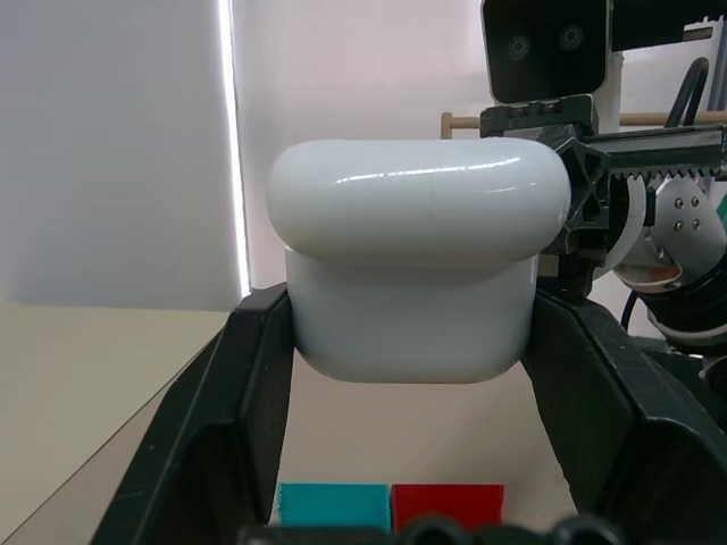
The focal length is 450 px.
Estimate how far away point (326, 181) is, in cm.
7.2
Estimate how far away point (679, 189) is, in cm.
22.3
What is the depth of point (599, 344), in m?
0.068
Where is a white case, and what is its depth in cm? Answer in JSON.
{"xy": [416, 259], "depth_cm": 7.7}
